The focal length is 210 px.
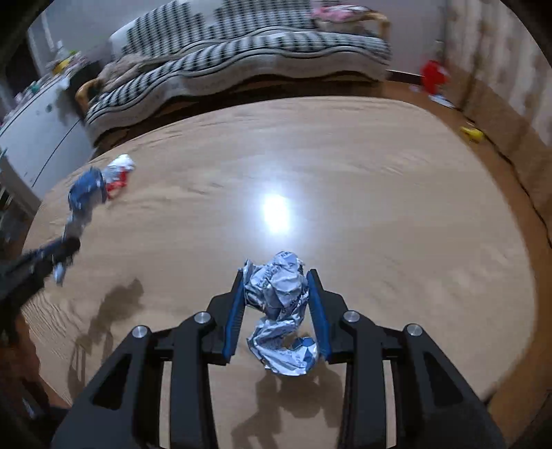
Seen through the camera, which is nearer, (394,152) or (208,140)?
(394,152)

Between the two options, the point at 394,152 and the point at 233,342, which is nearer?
the point at 233,342

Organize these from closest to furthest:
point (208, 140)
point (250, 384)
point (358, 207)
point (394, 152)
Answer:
point (250, 384) → point (358, 207) → point (394, 152) → point (208, 140)

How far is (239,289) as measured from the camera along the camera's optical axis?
10.1 centimetres

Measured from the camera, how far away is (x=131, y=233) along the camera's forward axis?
0.225m

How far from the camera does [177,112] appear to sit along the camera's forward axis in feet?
2.601

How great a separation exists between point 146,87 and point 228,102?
40.6 centimetres

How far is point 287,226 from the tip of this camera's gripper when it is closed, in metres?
0.086

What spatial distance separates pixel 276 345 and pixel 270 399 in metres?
0.076

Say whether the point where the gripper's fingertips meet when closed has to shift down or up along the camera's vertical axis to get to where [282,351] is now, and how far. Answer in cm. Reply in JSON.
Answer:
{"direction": "down", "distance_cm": 3.1}

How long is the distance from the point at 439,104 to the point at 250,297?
82.94 inches

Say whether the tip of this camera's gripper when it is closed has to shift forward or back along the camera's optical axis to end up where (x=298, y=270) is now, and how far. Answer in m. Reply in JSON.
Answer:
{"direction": "back", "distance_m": 0.019}

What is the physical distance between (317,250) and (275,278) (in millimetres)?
93

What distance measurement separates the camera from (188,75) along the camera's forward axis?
0.662m

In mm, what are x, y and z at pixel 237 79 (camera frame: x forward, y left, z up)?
(725, 171, 621)

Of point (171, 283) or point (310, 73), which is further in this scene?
point (310, 73)

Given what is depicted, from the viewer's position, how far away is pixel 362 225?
199 millimetres

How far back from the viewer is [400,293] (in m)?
0.160

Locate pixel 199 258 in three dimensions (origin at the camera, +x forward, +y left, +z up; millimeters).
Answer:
(198, 77, -32)

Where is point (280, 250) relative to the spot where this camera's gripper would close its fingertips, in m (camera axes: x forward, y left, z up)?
(0.065, -0.001, 0.014)

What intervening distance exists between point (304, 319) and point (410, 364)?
0.383 ft

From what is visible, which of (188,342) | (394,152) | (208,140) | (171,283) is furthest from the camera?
(208,140)

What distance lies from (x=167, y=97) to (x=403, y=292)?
3.382 ft

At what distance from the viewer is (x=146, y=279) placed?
0.625 feet

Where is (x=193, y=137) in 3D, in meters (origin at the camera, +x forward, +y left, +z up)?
(0.314, 0.142, 0.150)

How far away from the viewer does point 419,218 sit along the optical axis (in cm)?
19.6

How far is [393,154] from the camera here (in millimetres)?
249
